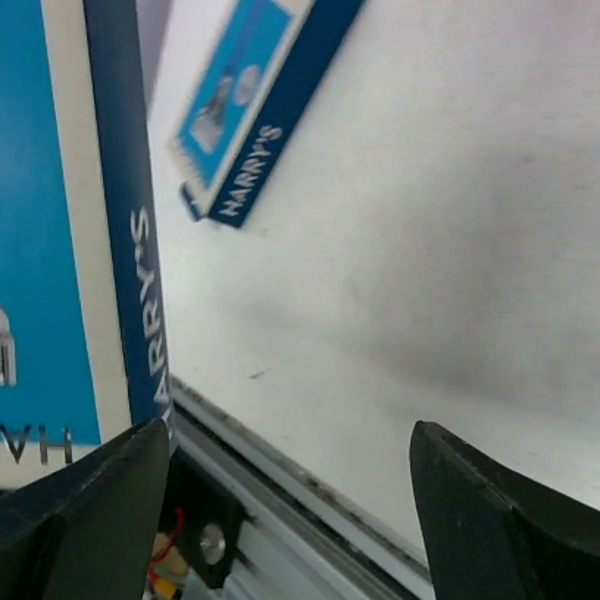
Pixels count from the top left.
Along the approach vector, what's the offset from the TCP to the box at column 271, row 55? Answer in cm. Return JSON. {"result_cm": 31.2}
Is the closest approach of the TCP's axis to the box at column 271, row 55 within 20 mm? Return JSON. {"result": false}
